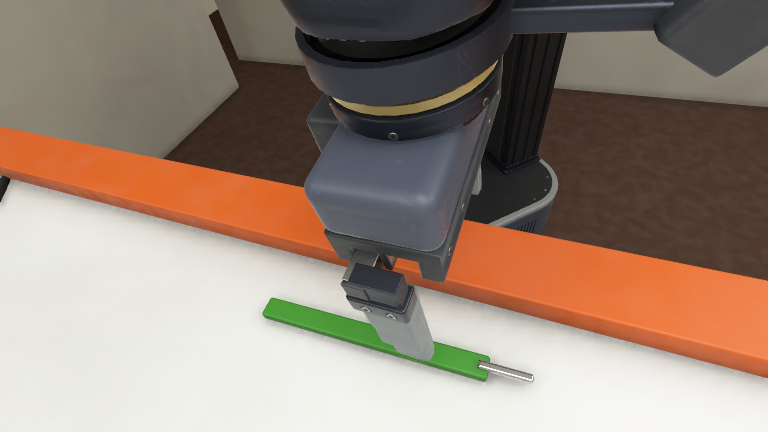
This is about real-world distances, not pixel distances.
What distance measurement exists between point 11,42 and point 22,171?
1205 millimetres

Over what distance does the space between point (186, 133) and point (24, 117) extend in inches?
26.11

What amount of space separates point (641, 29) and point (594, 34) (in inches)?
72.88

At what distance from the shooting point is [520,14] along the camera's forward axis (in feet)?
0.355

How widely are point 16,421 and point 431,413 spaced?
288 millimetres

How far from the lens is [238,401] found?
0.851 feet

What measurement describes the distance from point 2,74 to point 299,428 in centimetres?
160.0

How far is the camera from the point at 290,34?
2126 mm

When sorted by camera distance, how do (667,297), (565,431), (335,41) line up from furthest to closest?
(667,297) → (565,431) → (335,41)

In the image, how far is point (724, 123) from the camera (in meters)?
1.547

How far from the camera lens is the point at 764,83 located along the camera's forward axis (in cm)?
152.4

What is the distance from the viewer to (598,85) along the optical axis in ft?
5.748

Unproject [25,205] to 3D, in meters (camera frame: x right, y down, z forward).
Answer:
(-0.394, -0.012, 0.421)

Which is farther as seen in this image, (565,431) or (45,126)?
(45,126)

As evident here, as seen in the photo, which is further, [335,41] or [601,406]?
[601,406]

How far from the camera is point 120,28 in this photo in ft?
4.934

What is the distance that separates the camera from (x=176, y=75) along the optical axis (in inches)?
70.00

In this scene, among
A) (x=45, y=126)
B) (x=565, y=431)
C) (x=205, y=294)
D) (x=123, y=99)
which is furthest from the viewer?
(x=123, y=99)

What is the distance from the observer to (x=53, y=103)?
4.408 feet

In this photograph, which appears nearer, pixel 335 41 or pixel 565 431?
pixel 335 41

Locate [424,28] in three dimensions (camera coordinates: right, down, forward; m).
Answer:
(0.010, -0.046, 0.095)

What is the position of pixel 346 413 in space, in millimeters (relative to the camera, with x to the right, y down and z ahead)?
(-24, 128, 247)

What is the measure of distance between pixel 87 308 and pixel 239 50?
2.377 meters
